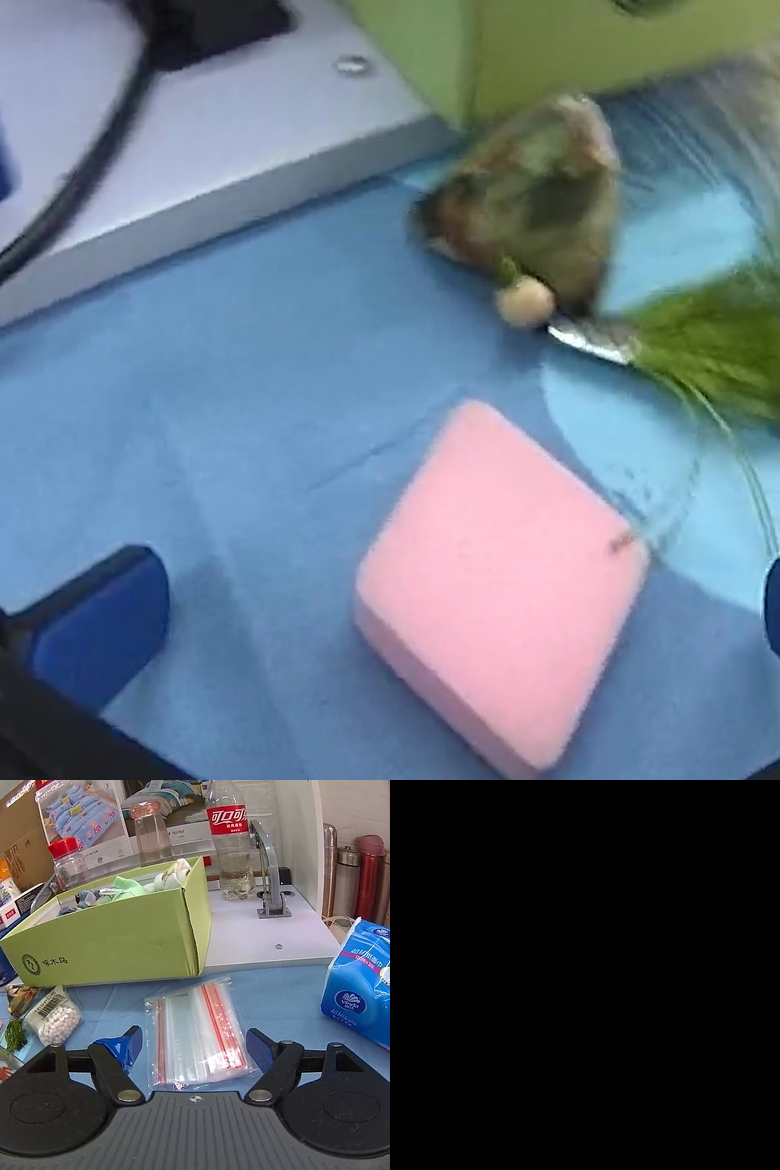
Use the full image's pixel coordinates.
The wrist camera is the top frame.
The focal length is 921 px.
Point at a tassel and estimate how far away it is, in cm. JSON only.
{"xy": [769, 354], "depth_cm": 18.8}
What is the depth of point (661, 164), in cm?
23.2
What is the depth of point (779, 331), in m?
0.189
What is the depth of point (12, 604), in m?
0.146
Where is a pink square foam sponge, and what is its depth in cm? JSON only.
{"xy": [505, 644], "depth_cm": 13.3}
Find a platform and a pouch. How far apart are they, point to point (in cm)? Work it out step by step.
Platform: pixel (55, 267), depth ≈ 18.1 cm
Pouch: pixel (538, 219), depth ≈ 17.9 cm
Gap in the image plane ≈ 10.2 cm
Depth gap = 18.1 - 17.9 = 0.2 cm
Straight-line distance = √(gap in the image plane² + depth gap²) = √(10.2² + 0.2²) = 10.2 cm
